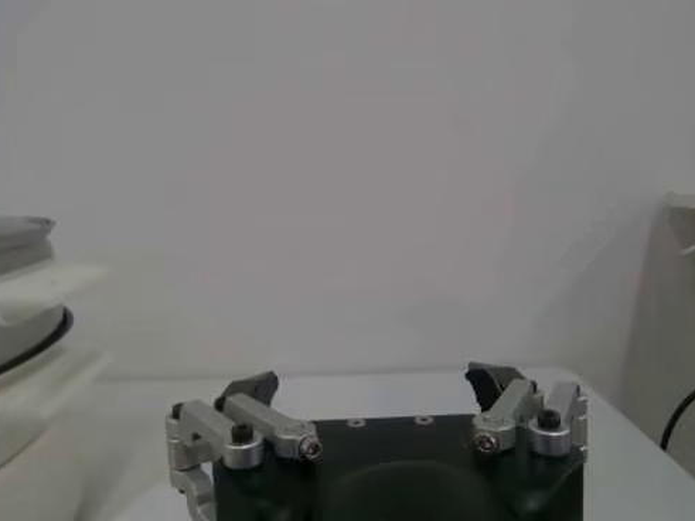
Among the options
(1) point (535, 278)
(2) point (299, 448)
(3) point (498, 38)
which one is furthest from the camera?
(1) point (535, 278)

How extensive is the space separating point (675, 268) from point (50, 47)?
71.7 cm

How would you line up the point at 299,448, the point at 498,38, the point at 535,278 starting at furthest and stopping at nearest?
the point at 535,278 > the point at 498,38 > the point at 299,448

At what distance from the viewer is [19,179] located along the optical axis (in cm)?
52.4

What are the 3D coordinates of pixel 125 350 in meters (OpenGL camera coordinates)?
(-0.276, -0.111, -0.574)

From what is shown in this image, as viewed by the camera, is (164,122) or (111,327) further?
(111,327)

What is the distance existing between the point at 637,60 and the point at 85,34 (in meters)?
0.567

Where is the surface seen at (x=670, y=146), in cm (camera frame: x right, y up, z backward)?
(33.8, 11.9, -48.4)

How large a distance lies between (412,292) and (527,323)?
0.139m

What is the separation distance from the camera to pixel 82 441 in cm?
44.9

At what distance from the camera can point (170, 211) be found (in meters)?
0.525

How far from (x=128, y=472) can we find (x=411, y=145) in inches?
16.15

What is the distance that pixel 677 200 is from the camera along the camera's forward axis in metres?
0.483

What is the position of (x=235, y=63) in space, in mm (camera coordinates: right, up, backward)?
(-116, 204, -485)

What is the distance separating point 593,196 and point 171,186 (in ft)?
1.513

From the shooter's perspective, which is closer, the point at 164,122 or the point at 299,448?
the point at 299,448

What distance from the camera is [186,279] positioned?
1.790 ft

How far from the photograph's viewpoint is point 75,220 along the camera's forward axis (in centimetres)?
53.2

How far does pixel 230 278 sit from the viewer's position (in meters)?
0.543

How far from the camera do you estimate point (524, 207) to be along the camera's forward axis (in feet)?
1.666

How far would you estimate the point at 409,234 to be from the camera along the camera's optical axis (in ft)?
1.707

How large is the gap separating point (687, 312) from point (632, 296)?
0.060 meters

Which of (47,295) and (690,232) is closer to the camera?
(47,295)
